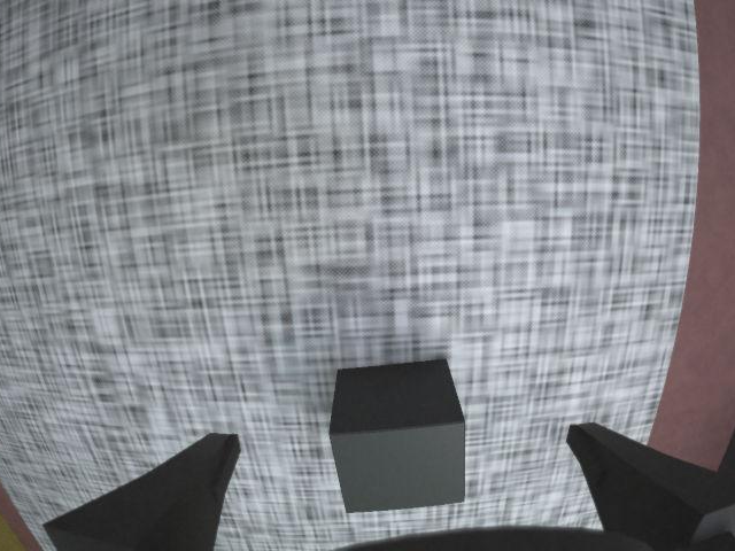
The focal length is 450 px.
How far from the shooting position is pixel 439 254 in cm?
24.0

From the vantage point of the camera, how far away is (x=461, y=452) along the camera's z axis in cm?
20.5

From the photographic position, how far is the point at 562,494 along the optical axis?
0.299 metres

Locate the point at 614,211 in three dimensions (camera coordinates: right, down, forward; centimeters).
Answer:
(14.3, -3.7, 23.0)

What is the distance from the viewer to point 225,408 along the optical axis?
0.898 feet

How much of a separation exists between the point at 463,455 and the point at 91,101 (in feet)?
0.923

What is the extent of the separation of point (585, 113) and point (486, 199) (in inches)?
2.95

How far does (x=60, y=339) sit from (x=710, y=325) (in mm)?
1311

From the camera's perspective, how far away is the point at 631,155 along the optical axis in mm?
220

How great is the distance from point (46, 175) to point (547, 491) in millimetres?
414

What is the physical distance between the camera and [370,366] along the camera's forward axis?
0.854 ft

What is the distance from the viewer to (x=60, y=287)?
9.82 inches

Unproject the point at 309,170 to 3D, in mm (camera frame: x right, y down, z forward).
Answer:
(-30, -54, 227)

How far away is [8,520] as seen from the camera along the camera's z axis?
1265mm
